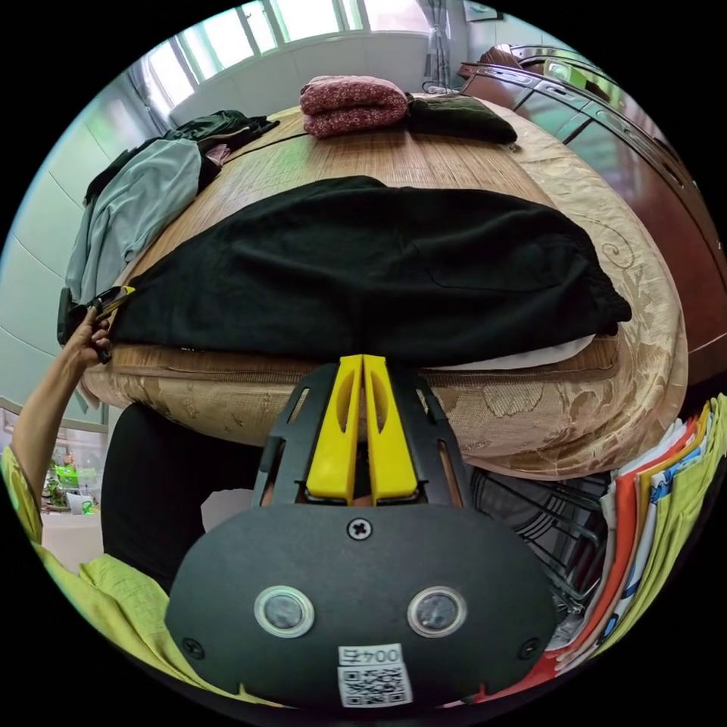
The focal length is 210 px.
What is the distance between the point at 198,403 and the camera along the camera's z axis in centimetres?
28.4

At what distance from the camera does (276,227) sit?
0.324 meters

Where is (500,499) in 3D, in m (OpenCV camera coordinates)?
(0.628, 0.584, 0.718)

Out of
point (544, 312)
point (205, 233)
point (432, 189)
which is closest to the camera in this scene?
point (544, 312)

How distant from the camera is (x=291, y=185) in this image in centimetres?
39.9

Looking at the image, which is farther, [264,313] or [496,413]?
[264,313]

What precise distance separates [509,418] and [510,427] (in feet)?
0.057

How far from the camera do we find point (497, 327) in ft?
0.711

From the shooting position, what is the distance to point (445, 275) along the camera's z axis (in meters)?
0.252

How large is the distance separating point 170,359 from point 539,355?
0.576 m

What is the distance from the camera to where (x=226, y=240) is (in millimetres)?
348

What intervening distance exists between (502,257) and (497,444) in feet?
0.876

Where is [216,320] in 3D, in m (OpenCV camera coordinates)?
(-0.228, -0.076, 0.286)

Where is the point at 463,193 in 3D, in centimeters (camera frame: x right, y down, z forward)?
(17.4, -29.5, 25.9)

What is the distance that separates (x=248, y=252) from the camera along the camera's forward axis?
0.314 metres

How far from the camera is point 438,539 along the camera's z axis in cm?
4.2

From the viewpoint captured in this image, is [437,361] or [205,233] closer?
[437,361]

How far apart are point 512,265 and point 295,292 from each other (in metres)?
0.314

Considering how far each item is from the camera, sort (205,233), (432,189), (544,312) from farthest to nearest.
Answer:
(205,233)
(432,189)
(544,312)

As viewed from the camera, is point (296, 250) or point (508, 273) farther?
point (296, 250)

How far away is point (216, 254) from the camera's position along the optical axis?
343mm

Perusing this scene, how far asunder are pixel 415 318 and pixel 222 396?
0.936 feet

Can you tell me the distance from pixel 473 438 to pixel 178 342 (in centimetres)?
47.8
